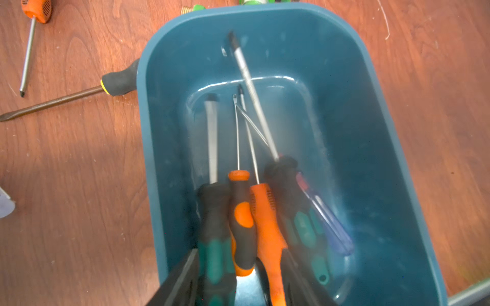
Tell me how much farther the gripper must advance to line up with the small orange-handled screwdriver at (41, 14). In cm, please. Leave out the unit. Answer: 14.7
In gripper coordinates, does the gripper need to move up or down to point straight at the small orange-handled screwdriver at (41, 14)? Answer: up
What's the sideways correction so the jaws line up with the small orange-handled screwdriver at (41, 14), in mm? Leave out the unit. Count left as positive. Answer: 196
